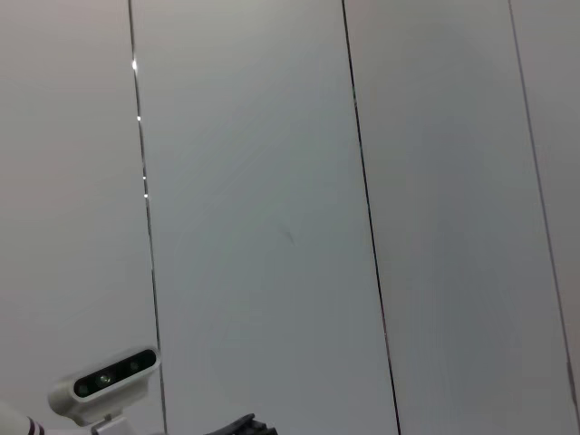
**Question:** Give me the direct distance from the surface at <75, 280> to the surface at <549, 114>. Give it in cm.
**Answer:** 71.4cm

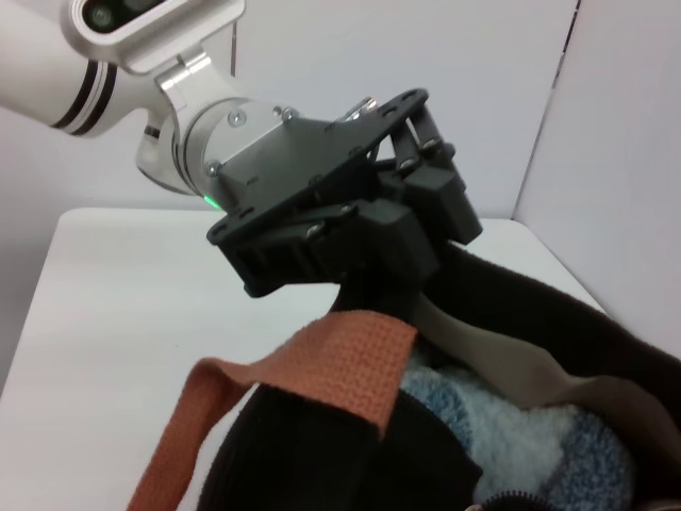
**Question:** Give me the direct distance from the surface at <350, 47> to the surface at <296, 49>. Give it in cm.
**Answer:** 6.2cm

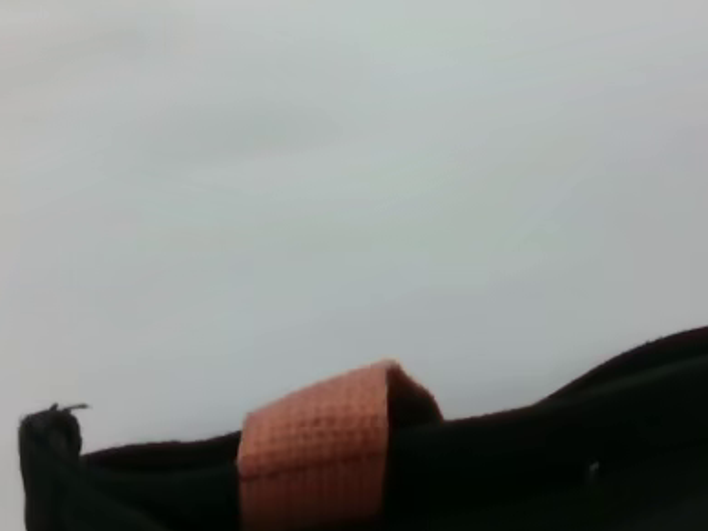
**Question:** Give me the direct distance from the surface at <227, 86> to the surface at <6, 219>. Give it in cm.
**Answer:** 14.3cm

